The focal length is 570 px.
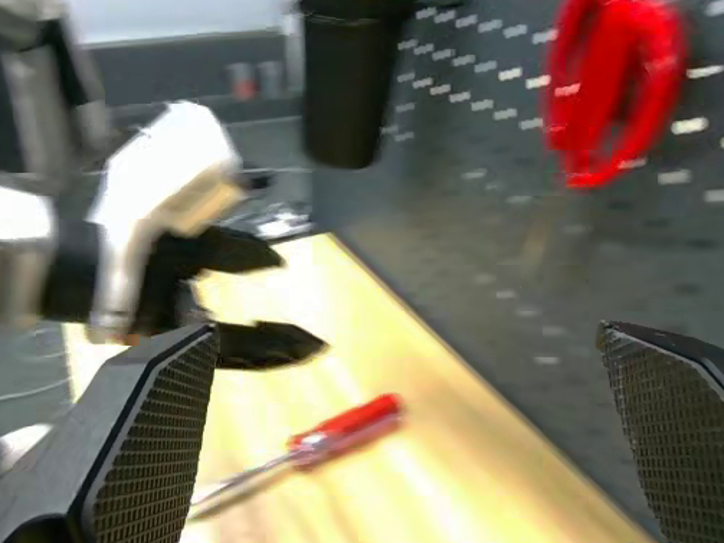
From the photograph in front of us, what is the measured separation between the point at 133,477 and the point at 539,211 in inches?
12.27

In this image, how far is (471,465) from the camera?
14.83 inches

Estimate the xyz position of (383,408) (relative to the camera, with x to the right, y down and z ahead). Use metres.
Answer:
(0.015, 0.099, 0.405)

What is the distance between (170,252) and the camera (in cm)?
25.4

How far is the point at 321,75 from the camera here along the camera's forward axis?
1.170 ft

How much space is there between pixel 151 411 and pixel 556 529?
326 millimetres

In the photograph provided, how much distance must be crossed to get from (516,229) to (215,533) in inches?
10.46

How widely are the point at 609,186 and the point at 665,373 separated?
228 millimetres

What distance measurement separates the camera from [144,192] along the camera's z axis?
0.227 metres

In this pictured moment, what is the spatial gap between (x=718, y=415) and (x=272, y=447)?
357 millimetres

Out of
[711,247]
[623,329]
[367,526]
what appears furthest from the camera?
[367,526]

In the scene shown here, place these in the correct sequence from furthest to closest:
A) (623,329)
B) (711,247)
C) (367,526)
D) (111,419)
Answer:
(367,526) → (711,247) → (623,329) → (111,419)

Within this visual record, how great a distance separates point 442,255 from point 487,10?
0.188 meters

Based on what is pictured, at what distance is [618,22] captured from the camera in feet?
0.794

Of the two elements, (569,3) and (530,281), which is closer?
(569,3)

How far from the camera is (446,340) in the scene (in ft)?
1.609

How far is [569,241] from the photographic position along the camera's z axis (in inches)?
12.80

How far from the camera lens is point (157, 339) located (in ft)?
0.298

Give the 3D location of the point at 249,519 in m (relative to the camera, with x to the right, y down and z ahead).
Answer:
(-0.070, 0.154, 0.344)

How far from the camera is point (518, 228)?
1.191ft

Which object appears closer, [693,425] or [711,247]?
[693,425]

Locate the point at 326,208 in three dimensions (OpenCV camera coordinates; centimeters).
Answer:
(-4.3, -7.5, 67.8)

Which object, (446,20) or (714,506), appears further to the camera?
(446,20)
